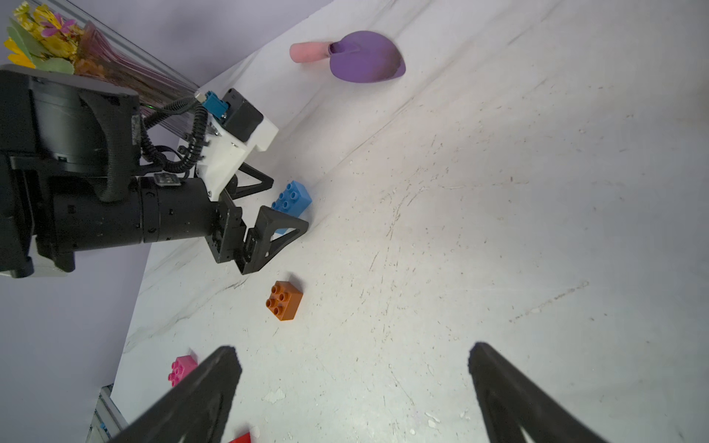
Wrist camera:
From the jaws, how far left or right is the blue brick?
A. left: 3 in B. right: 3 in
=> A
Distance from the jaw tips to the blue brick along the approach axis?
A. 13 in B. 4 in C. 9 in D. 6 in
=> C
